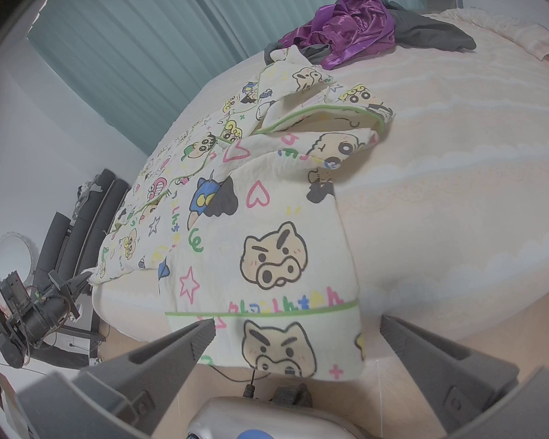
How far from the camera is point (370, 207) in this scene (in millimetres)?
100

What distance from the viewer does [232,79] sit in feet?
1.98

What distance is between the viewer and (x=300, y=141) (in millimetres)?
112

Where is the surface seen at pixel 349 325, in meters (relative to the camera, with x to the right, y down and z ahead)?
(0.040, 0.057, 0.080)

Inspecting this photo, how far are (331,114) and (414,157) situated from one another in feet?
0.22

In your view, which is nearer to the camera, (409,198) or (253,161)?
(409,198)

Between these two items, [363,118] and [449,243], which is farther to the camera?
[363,118]

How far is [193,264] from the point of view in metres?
0.14

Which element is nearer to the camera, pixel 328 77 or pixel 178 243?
pixel 178 243

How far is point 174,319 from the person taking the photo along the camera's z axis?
132mm

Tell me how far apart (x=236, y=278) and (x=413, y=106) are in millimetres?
222

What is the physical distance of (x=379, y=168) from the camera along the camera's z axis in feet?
0.36

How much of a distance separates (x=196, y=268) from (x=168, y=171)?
25.0 cm

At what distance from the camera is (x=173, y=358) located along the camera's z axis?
0.173ft

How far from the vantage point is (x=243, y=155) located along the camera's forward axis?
13.0cm

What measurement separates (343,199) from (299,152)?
43 millimetres

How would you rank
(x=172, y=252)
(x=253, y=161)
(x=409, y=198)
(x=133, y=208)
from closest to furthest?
(x=409, y=198), (x=253, y=161), (x=172, y=252), (x=133, y=208)

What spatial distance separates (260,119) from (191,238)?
16.5 centimetres

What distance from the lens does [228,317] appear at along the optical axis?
106 millimetres

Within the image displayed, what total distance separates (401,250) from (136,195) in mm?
537

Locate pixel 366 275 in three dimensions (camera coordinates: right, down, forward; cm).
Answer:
(5.0, 3.0, 8.4)

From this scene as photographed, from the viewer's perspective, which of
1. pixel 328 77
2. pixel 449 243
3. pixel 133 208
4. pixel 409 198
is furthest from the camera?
pixel 133 208

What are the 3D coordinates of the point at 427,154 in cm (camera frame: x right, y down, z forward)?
(11.0, -5.1, 9.8)
